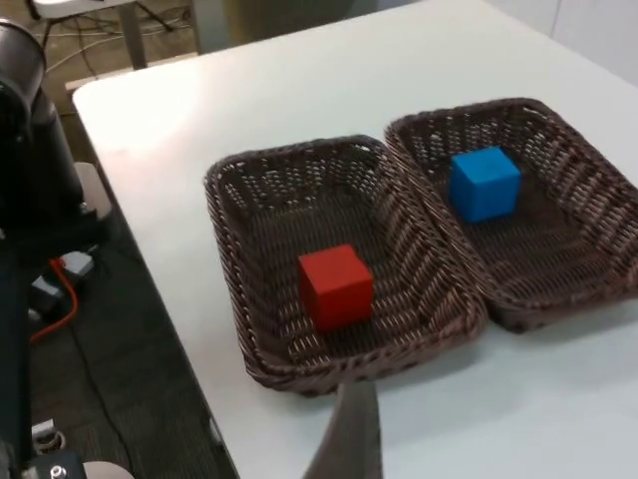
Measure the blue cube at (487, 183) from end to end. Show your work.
True size ≈ 7.1 cm
Edges: (449, 192), (520, 176)
Apparent size = √((520 − 449)² + (192 − 176)²) = 73 px
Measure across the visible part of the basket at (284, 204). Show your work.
True size ≈ 19.1 cm
Edges: (229, 287), (439, 234)
Apparent size = √((439 − 229)² + (287 − 234)²) = 217 px
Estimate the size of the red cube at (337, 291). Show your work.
True size ≈ 6.7 cm
Edges: (326, 250), (346, 324)
Apparent size = √((346 − 326)² + (324 − 250)²) = 77 px
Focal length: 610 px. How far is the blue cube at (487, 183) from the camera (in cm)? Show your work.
Distance = focal length × true size / apparent size = 610 × 7.1 / 73 = 59.3 cm
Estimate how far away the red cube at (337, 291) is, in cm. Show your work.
Distance = focal length × true size / apparent size = 610 × 6.7 / 77 = 53.1 cm
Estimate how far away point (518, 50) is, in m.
0.909
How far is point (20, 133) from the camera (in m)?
0.466
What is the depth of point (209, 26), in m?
1.540
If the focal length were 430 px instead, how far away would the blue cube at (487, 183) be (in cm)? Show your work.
Distance = focal length × true size / apparent size = 430 × 7.1 / 73 = 41.8 cm
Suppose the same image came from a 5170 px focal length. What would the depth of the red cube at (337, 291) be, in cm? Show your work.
Distance = focal length × true size / apparent size = 5170 × 6.7 / 77 = 449.9 cm
